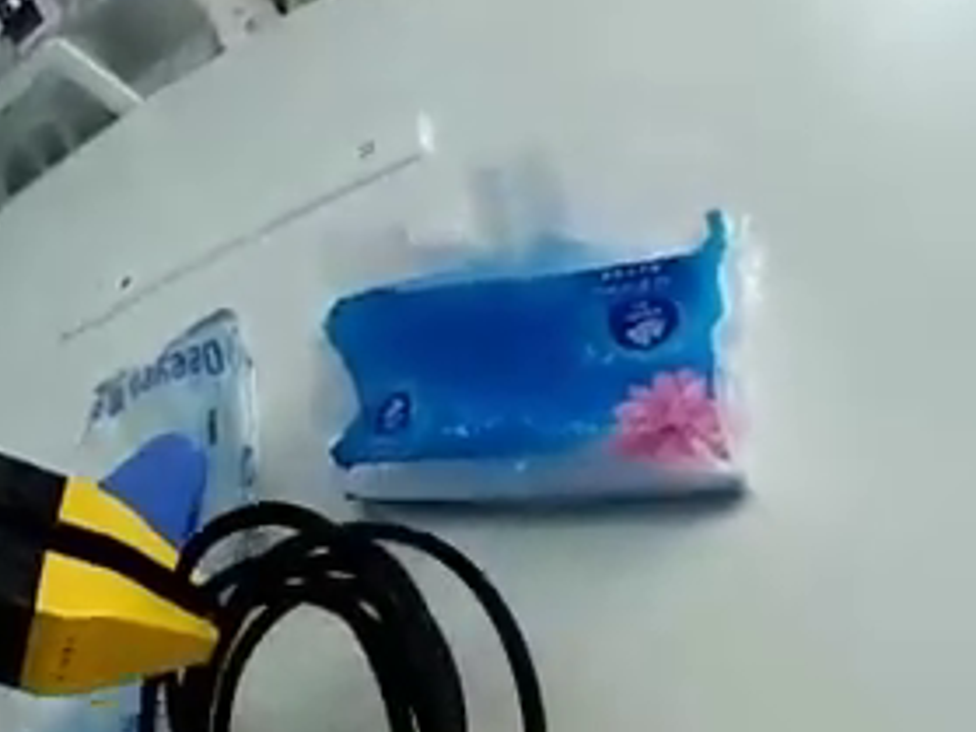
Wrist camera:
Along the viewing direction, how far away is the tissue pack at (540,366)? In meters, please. 0.228 m.
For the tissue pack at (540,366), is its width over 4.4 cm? Yes.
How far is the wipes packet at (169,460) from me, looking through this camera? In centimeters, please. 32.2 cm.
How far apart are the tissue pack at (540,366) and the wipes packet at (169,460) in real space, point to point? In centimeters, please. 18.3 cm.
